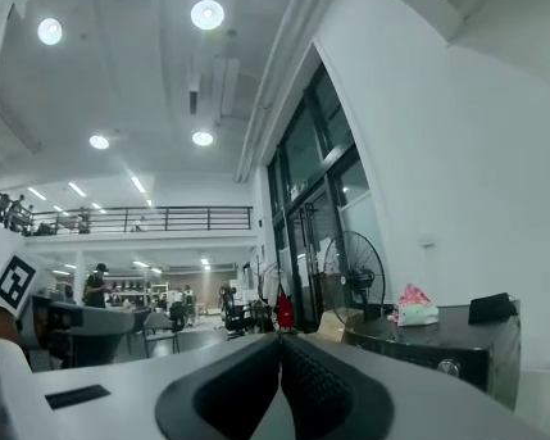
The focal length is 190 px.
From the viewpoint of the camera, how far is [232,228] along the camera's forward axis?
19.404 feet

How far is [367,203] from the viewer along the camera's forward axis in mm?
2145

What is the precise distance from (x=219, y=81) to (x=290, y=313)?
16.935 ft

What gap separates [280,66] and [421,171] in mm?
3473

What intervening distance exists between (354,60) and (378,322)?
2457mm

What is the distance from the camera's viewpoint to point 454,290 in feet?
2.941

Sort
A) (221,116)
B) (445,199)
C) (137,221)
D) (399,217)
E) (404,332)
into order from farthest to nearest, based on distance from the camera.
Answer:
(137,221), (221,116), (399,217), (445,199), (404,332)

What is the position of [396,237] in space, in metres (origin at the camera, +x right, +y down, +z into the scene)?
(0.968, 0.131, 1.376)

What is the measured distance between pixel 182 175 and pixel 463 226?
7191mm

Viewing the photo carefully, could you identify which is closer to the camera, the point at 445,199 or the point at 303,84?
the point at 445,199

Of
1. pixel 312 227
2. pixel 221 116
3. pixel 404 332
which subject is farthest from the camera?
pixel 221 116

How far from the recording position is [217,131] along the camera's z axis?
204.31 inches

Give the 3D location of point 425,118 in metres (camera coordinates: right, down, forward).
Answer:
(1.053, -0.747, 1.097)

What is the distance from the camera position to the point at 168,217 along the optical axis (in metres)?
5.657

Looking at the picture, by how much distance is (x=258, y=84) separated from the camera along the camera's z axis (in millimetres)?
4056

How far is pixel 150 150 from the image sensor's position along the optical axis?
5.333 metres

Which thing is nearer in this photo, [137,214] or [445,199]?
[445,199]

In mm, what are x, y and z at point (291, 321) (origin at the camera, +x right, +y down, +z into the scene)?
(310, 1932, 3396)

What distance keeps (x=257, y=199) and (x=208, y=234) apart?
5.941 feet

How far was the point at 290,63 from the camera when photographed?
324.7 centimetres

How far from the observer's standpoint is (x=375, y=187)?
5.243 feet

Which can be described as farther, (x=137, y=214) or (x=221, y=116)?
(x=137, y=214)

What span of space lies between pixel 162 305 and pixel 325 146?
607.8 centimetres
